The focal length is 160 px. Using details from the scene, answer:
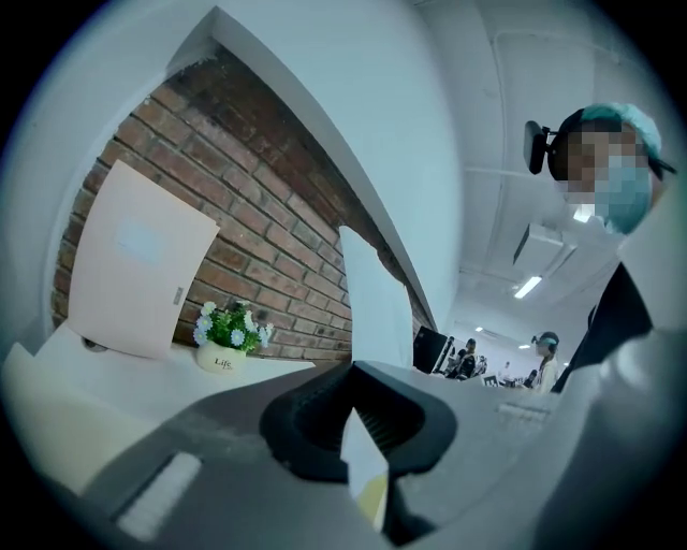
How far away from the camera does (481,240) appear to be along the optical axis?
2247mm

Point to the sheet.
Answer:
(373, 306)

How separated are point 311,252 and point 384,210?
29.9cm

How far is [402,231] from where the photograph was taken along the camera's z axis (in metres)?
0.667

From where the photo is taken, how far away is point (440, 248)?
4.158 ft

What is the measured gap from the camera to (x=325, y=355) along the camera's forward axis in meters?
0.745

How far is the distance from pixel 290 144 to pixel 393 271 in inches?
33.68

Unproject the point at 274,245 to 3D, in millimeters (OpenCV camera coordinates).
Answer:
(-214, -97, 438)

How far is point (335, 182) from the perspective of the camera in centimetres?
52.1

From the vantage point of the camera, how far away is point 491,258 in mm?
2442

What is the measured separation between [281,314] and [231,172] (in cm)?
43.5

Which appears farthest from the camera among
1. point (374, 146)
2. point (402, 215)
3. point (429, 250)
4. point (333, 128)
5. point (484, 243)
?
point (484, 243)

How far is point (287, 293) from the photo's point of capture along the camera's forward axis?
511 mm

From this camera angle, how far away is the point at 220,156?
0.868ft

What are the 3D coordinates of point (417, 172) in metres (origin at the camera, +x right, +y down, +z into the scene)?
(0.314, -0.490, 0.634)

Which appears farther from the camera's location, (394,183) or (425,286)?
(425,286)

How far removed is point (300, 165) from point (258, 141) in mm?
138

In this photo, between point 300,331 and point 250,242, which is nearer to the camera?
point 250,242
